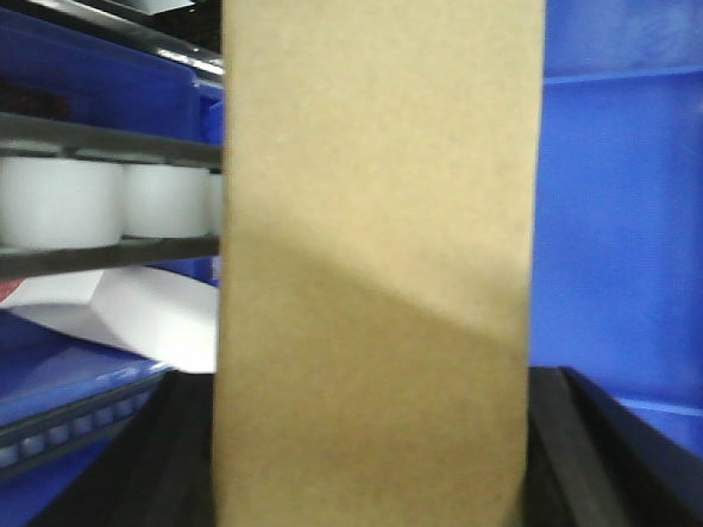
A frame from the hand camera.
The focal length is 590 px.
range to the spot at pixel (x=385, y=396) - 0.09 m
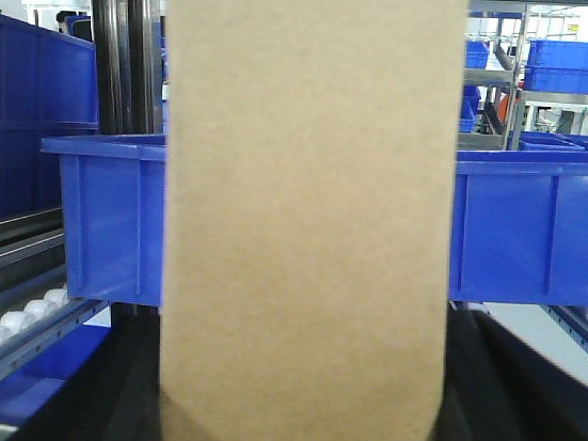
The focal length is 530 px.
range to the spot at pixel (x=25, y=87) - 0.87 m
